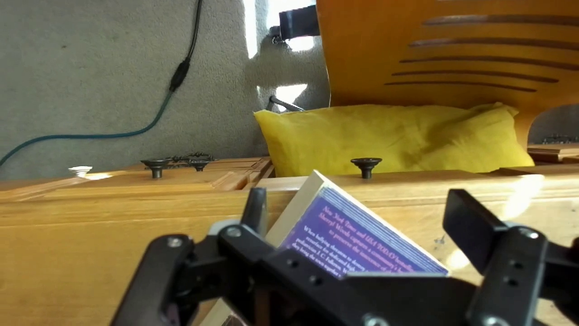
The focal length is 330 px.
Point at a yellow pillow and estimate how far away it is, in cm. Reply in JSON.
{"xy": [393, 140], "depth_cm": 52.5}
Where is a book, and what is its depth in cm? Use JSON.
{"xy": [344, 230], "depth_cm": 20.9}
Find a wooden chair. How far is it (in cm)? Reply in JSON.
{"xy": [452, 50], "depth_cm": 36.5}
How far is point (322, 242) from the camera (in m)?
0.21
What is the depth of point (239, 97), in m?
0.97
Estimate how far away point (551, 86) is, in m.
0.44
